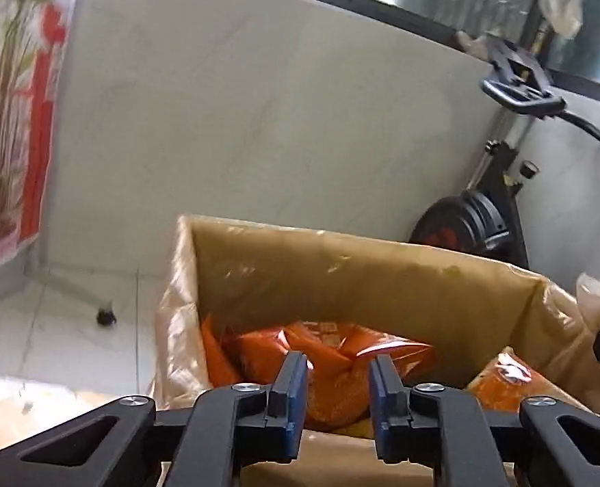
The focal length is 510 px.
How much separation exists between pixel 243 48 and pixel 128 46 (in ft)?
1.047

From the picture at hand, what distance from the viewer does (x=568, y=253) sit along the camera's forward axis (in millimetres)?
1257

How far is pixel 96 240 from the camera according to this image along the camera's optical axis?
1427 millimetres

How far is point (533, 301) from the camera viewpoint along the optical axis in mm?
343

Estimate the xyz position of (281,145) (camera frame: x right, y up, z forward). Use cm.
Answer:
(-5.7, 29.3, 151.1)

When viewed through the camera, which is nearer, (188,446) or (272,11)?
(188,446)

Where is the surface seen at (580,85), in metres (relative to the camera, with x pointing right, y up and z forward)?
(0.886, 0.510, 1.401)

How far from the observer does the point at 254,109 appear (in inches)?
56.59

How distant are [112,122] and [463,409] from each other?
1389 mm

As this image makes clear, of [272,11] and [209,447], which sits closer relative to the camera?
[209,447]

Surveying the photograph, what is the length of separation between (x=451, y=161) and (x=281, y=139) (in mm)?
625

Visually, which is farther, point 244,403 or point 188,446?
point 244,403

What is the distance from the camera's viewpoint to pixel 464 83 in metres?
1.616

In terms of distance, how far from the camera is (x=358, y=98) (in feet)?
5.025

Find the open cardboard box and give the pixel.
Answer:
(359, 260)

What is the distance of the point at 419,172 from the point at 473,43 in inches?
19.46

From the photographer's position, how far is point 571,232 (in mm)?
1261

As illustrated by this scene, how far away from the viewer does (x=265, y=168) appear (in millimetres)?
1520
